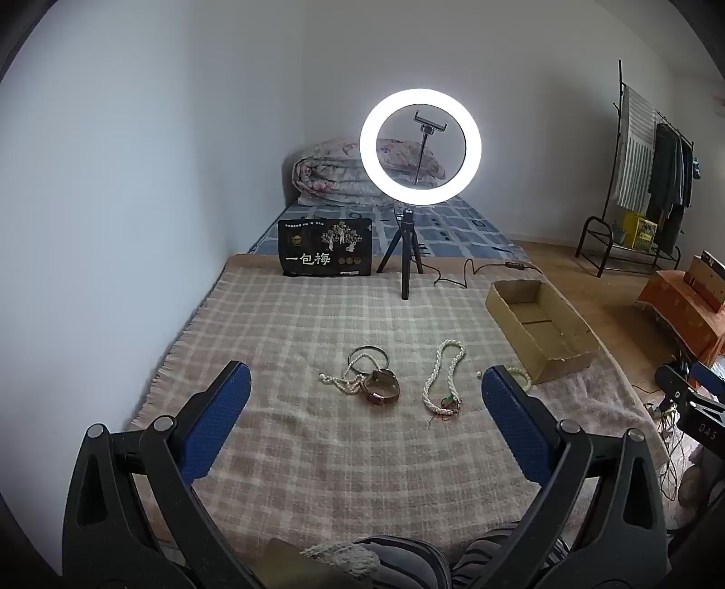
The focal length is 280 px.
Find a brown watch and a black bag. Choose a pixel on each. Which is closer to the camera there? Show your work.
Brown watch: at (381, 387), depth ~ 42.0 cm
Black bag: at (313, 246), depth ~ 68.9 cm
Comparison: 42.0 < 68.9
Answer: brown watch
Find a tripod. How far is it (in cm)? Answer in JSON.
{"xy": [406, 225], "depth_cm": 63.9}
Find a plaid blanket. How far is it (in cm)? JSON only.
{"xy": [313, 465], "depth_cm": 31.0}
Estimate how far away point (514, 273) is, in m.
0.772
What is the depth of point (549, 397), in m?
0.388
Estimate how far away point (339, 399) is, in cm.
40.6
